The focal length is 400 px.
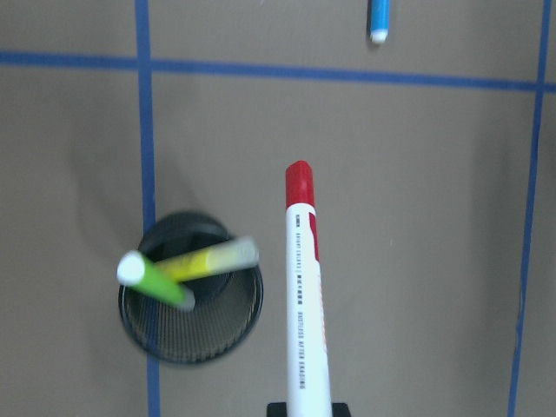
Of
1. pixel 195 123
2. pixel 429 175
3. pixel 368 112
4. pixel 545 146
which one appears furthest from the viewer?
pixel 545 146

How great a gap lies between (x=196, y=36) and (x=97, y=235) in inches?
7.13

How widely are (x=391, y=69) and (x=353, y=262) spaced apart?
186 millimetres

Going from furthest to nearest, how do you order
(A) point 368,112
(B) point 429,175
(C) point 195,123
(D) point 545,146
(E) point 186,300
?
(D) point 545,146 > (B) point 429,175 > (A) point 368,112 > (C) point 195,123 > (E) point 186,300

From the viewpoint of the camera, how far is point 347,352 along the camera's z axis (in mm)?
401

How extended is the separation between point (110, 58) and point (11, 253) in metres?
0.170

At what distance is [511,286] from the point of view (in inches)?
17.49

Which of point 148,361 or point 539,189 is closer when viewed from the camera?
point 148,361

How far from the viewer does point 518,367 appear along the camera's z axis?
46.1 cm

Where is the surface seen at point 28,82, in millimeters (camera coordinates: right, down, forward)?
(-187, -96, 301)

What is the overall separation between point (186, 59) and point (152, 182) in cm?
10.4

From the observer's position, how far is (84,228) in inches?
12.75

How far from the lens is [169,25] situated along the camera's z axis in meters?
0.321

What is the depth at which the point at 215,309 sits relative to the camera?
0.329 metres

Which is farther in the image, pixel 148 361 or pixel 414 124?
pixel 414 124

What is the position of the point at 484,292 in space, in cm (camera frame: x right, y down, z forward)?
(22.3, 8.9, 43.6)

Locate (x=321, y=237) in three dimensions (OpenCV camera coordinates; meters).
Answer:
(0.041, 0.026, 0.379)

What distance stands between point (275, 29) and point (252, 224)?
0.552 ft

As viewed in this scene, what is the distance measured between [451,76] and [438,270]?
0.636 feet

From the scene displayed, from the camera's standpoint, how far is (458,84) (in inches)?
15.55

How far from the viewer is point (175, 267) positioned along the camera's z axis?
0.936 feet

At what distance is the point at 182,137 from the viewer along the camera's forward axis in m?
0.335
